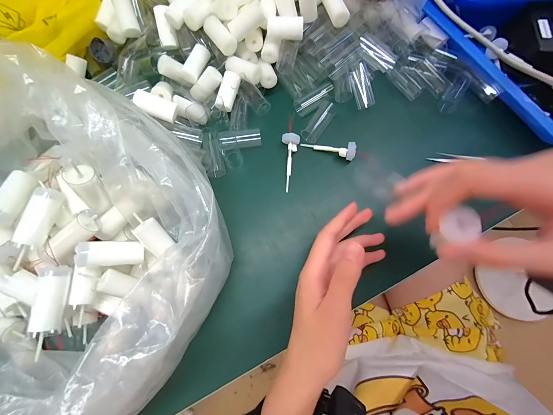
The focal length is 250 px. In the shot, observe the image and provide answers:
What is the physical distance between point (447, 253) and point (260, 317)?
203 millimetres

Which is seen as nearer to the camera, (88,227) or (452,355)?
(88,227)

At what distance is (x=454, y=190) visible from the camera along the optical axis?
15.5cm

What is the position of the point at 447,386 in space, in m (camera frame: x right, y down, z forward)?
(0.212, 0.222, 0.313)

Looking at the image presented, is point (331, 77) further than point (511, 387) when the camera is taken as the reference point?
No

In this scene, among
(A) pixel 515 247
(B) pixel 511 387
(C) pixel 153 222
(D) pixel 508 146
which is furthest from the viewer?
(B) pixel 511 387

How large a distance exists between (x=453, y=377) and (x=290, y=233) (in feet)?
1.086

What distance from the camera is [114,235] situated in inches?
9.48

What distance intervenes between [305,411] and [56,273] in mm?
229

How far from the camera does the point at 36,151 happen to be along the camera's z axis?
9.10 inches

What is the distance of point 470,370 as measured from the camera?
36.8 centimetres

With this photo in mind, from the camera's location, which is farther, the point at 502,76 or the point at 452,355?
the point at 452,355

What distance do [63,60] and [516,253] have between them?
463 millimetres

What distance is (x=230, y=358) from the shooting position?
0.278 meters

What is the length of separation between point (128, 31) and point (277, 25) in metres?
0.178

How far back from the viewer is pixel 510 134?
310mm

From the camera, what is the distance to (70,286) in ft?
0.685

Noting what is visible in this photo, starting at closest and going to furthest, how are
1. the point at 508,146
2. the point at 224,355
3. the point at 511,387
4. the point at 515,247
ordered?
the point at 515,247 < the point at 224,355 < the point at 508,146 < the point at 511,387

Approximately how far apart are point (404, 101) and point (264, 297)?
11.54 inches

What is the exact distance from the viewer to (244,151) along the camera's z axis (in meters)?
0.306

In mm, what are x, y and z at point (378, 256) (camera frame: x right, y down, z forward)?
(97, 46, 240)

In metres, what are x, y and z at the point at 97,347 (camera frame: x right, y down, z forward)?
(-0.111, 0.087, 0.157)

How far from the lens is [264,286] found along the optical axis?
0.909 feet
